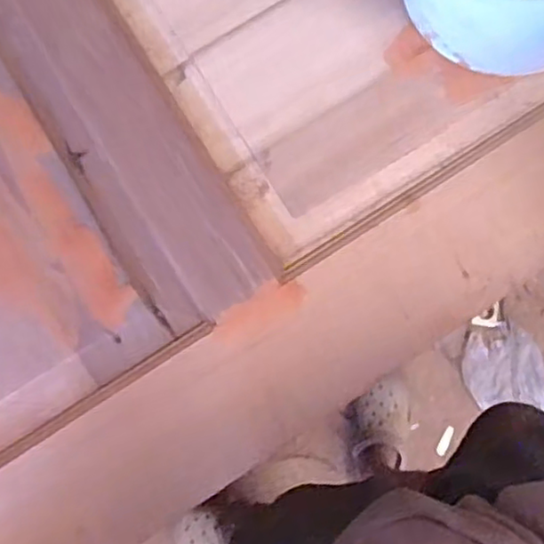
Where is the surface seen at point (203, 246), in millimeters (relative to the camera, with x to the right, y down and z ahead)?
(-52, -21, 509)

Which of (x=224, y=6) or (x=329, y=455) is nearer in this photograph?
(x=224, y=6)

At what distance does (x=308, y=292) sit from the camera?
501 mm

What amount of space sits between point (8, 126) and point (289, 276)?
26.1cm

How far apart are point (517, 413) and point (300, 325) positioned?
452 mm

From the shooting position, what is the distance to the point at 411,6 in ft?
1.699

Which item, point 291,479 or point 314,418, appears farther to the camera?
point 291,479

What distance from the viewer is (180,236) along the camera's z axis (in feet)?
1.679

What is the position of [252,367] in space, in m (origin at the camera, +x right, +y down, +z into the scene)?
(-0.013, 0.070, 0.501)

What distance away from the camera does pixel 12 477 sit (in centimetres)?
50.8

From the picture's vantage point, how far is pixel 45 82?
537 millimetres

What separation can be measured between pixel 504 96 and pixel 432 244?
5.73 inches

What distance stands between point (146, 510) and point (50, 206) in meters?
0.241

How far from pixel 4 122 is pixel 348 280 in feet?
1.011

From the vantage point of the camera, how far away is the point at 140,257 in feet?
1.698

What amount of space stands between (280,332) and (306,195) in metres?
0.111

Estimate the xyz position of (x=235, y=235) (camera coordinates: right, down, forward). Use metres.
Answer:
(-0.028, -0.030, 0.507)

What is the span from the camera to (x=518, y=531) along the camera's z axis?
1.723 ft

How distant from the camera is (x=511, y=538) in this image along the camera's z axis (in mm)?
512

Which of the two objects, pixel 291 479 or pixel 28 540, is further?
pixel 291 479

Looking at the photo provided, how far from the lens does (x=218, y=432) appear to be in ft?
1.631
